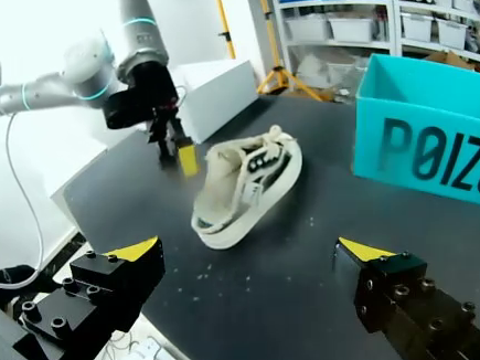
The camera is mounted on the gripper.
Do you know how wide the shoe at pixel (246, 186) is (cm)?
14.2 cm
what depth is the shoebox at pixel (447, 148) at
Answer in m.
0.258 m
